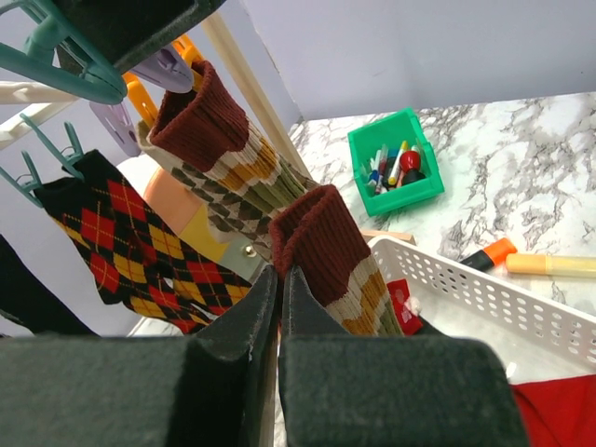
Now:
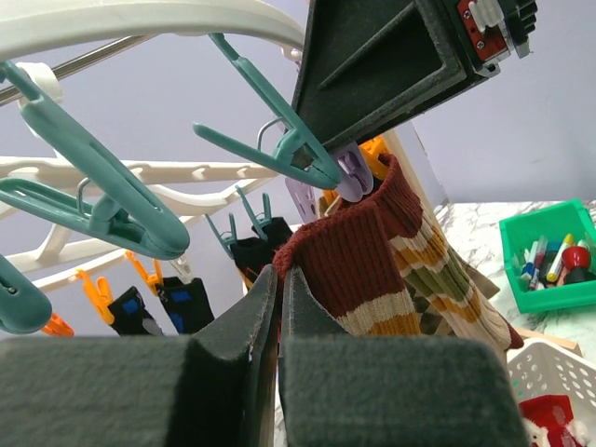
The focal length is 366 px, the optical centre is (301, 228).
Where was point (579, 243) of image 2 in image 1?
[412, 148]
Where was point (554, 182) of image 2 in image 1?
[392, 94]
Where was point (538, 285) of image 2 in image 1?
[382, 189]
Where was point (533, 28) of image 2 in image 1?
moved
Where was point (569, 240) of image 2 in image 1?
[404, 146]
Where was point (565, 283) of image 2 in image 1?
[402, 184]
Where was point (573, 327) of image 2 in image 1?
[409, 221]
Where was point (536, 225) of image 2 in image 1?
[379, 135]
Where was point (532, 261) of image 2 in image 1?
[376, 168]
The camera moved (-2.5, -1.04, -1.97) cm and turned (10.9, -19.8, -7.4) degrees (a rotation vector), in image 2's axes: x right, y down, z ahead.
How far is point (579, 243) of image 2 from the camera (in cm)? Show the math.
In image 1: (412, 148)
Lens distortion: small
Corrected for the turn = (412, 148) rotated by (-10.9, 19.8, 7.4) degrees = (576, 238)
Shift in y = 238 - 243 = -5 px, too small to triangulate
Estimated depth ≈ 58.1 cm
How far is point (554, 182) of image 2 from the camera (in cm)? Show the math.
In image 1: (392, 94)
Lens distortion: small
Corrected for the turn = (392, 94) rotated by (-10.9, 19.8, 7.4) degrees = (551, 176)
Shift in y = 176 - 182 = -6 px, too small to triangulate
Estimated depth ≈ 75.9 cm
